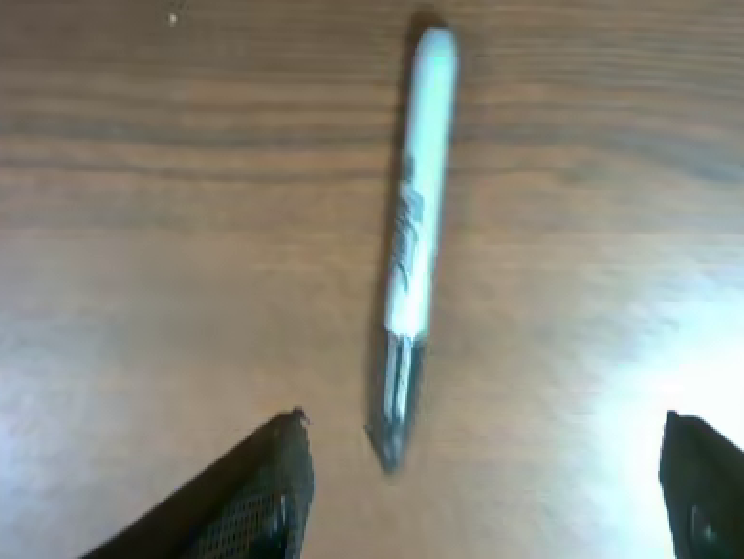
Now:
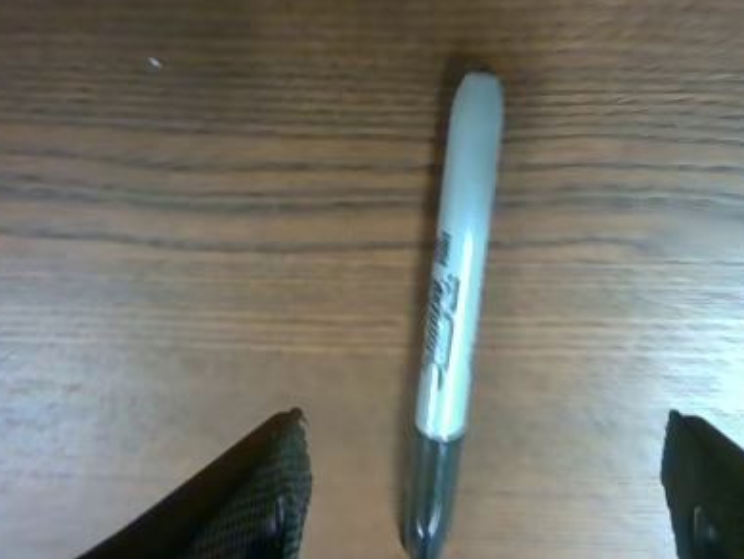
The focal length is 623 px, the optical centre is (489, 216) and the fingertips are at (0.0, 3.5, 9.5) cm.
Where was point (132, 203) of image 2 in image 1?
[145, 140]
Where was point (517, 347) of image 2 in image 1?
[467, 262]
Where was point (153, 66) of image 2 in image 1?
[172, 21]
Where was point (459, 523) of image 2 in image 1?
[421, 426]
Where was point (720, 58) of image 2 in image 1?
[626, 21]
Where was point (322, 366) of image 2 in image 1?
[306, 282]
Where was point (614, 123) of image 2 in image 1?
[545, 71]
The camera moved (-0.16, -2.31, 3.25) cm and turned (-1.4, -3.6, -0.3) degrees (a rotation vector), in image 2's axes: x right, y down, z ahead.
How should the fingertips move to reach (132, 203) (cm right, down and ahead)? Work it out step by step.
Same point in image 1: (145, 140)
Lens distortion: small
Corrected for the turn = (145, 140) rotated by (1.4, 3.6, 0.3) degrees = (194, 126)
Shift in y = 126 - 203 = -77 px
Pixels from centre = 126 - 216 = -90 px
Depth = (focal length * move down - pixels from centre * move ahead) / shift = (623 * (-2.31) - (-90) * 3.25) / (-77) = (-1439.13 - (-292.5)) / (-77) = -1146.63 / (-77) = 14.9 cm
Right of the camera = (x - centre x) * depth / focal length = (132 - 489) * 14.9 / 623 = -8.5 cm
Down from the camera = (y - centre y) * depth / focal length = (203 - 216) * 14.9 / 623 = -0.3 cm
Offset = (right, down, depth) - fingertips = (-8.5, -0.3, 14.9) - (0.0, 3.5, 9.5) = (-8.5, -3.8, 5.4) cm
Between the fingers? no
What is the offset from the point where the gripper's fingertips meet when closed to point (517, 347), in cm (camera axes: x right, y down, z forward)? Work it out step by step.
Same point in image 1: (467, 262)
Lens distortion: small
Corrected for the turn = (467, 262) rotated by (1.4, 3.6, 0.3) degrees = (506, 247)
Shift in y = 247 - 347 = -100 px
Pixels from centre = 247 - 216 = 31 px
Depth = (focal length * move down - pixels from centre * move ahead) / shift = (623 * (-2.31) - 31 * 3.25) / (-100) = (-1439.13 - 100.75) / (-100) = -1539.88 / (-100) = 15.4 cm
Right of the camera = (x - centre x) * depth / focal length = (517 - 489) * 15.4 / 623 = 0.7 cm
Down from the camera = (y - centre y) * depth / focal length = (347 - 216) * 15.4 / 623 = 3.2 cm
Offset = (right, down, depth) - fingertips = (0.7, 3.2, 15.4) - (0.0, 3.5, 9.5) = (0.7, -0.3, 5.9) cm
Between the fingers? no
